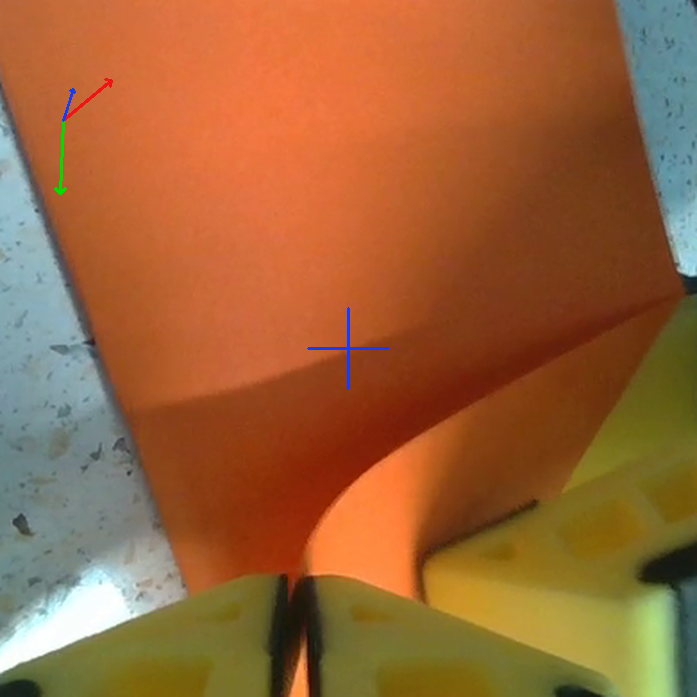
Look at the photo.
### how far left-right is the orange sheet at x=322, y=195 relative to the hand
0.4 centimeters right

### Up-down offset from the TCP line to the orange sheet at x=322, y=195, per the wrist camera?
4.2 centimeters up

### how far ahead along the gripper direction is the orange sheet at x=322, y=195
5.3 centimeters

